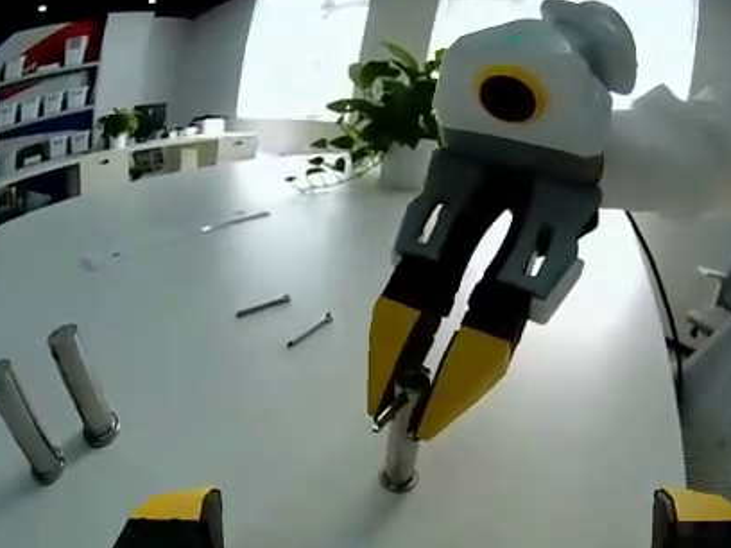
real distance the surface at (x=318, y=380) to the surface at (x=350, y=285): 14.5 centimeters
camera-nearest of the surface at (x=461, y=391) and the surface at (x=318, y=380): The surface at (x=461, y=391)
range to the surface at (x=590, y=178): 14.2 centimeters
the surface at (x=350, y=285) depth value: 36.5 centimeters
